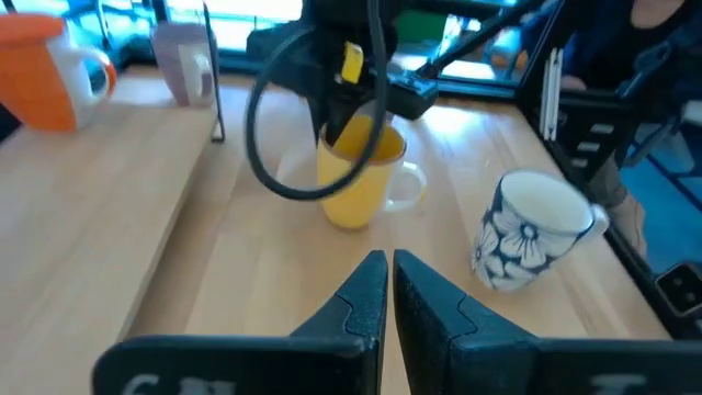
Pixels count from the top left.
Operator: Which way, right or left in the camera's view, would the blue-and-white patterned mug seen at (x=542, y=218) move if kicked on the side turned toward the dull purple mug seen at (x=179, y=38)?
Robot: Right.
Operator: If someone pokes the right side of the dull purple mug seen at (x=179, y=38) from the camera's perspective, does it slide farther or closer with respect to the blue-and-white patterned mug seen at (x=542, y=218)?
Robot: Farther.
Operator: To get the dull purple mug seen at (x=179, y=38) sharp after focusing on the blue-and-white patterned mug seen at (x=542, y=218), would the focus have to move closer in?
Robot: No.
Operator: Does reaching the blue-and-white patterned mug seen at (x=542, y=218) with the camera take a longer move than reaching the dull purple mug seen at (x=179, y=38)?
Robot: No.
